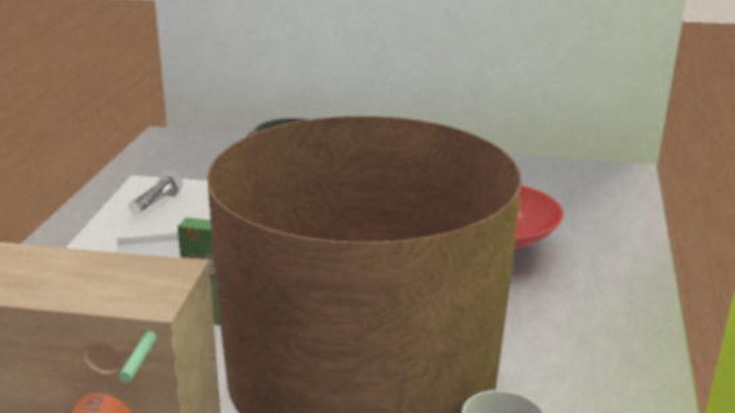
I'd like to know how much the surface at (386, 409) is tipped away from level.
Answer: 88°.
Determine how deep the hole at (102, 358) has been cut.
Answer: 0.3 cm.
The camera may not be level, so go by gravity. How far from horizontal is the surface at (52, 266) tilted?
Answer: 0°.
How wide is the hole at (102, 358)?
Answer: 2.3 cm.
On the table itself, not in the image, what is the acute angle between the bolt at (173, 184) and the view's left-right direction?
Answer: 68°.
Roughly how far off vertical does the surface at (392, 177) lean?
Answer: 1°.
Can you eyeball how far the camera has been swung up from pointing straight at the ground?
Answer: 64°.
